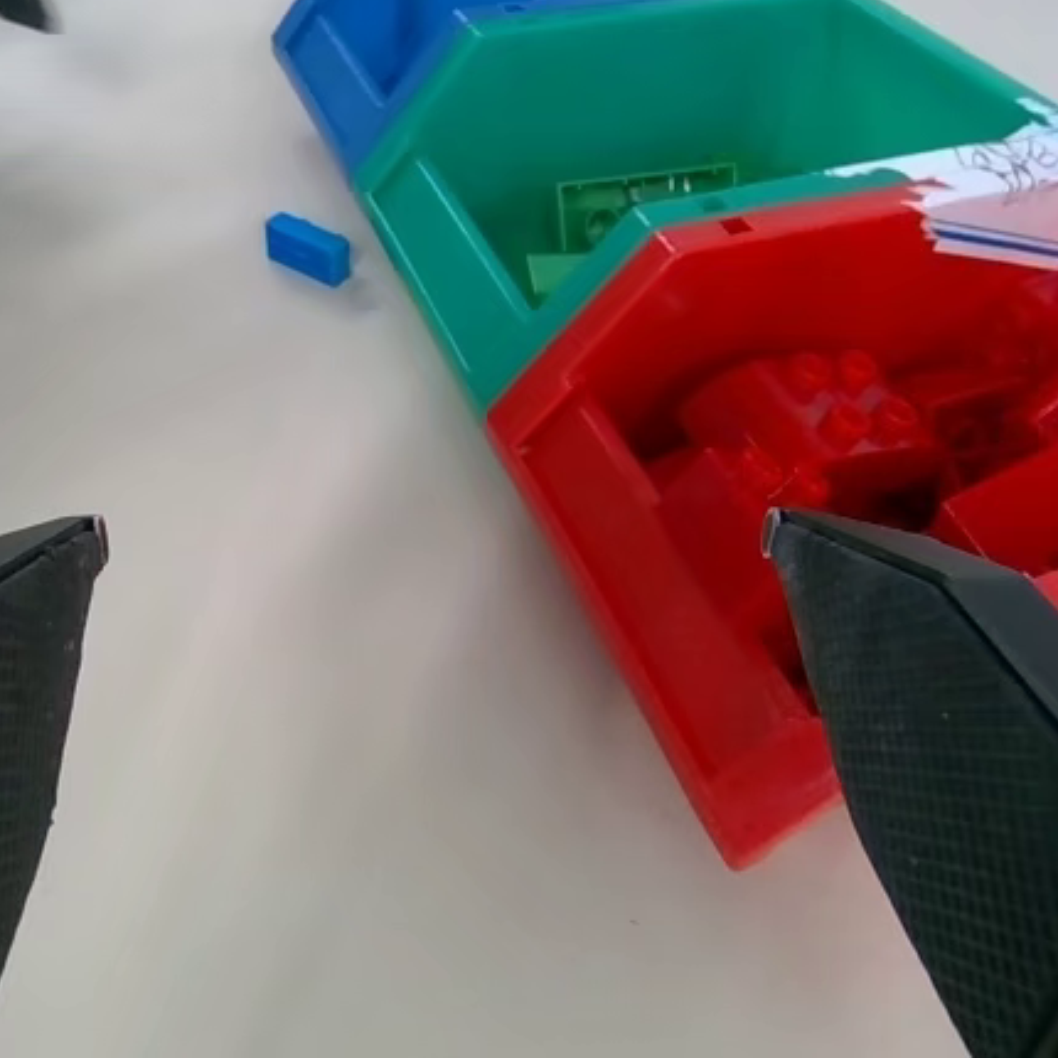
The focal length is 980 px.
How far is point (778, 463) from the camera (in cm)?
21.9
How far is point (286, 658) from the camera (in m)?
0.235
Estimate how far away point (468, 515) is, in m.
0.266
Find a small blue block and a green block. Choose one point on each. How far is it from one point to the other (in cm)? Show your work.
Small blue block: at (306, 247), depth ≈ 33.2 cm
Green block: at (761, 87), depth ≈ 34.0 cm
Offset in the image plane ≈ 16.9 cm
Depth offset = 34.0 - 33.2 = 0.8 cm
Distance = √(offset in the image plane² + depth offset²) = √(16.9² + 0.8²) = 16.9 cm
